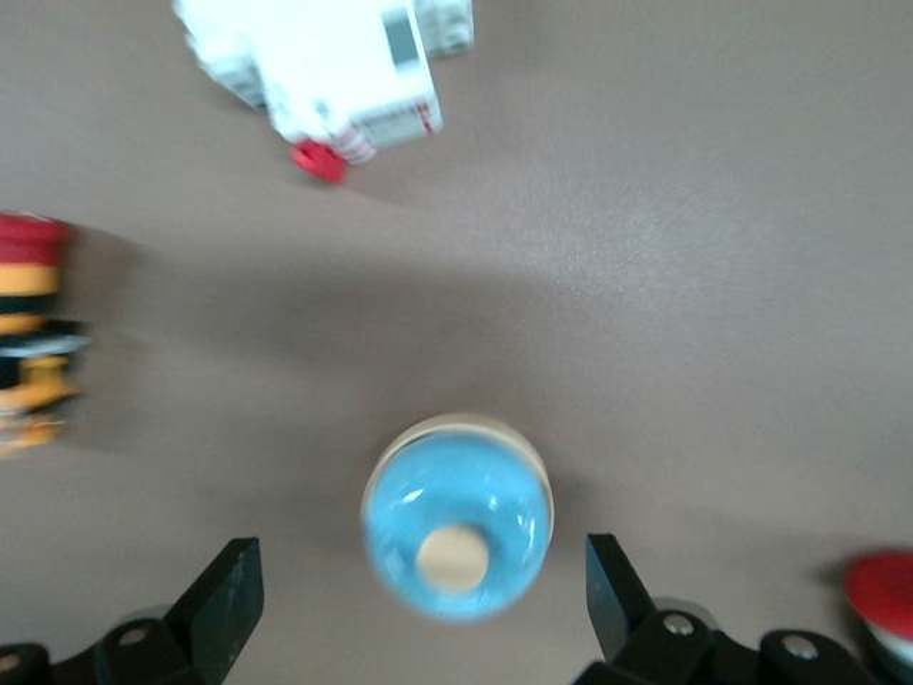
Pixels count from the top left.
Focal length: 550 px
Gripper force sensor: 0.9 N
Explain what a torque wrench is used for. A torque wrench tightens nuts and bolts to a specific torque.
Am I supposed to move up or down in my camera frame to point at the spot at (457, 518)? Up
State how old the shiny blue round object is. Can't tell from a photo.
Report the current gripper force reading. The gripper force sensor reads 0.9 N.
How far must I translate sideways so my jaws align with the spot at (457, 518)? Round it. 1 cm to the right
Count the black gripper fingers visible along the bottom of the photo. There are two black gripper fingers.
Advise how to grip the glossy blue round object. Close the fingers slowly and evenly on opposite sides, since its smooth, curved surface could slip.
